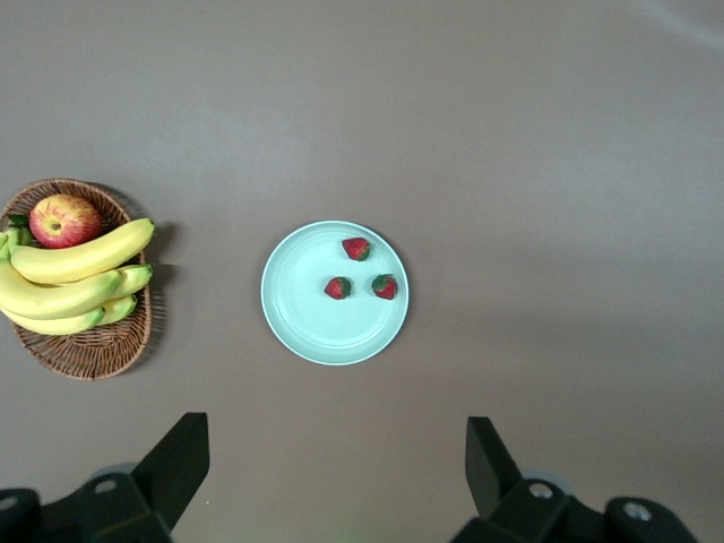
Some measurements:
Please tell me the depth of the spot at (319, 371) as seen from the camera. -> 632 mm
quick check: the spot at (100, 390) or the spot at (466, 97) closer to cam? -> The spot at (466, 97)
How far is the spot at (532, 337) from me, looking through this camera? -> 610 mm
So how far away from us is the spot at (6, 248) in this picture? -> 544 mm
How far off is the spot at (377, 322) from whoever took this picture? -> 608 mm
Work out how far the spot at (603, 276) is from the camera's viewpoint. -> 593 mm
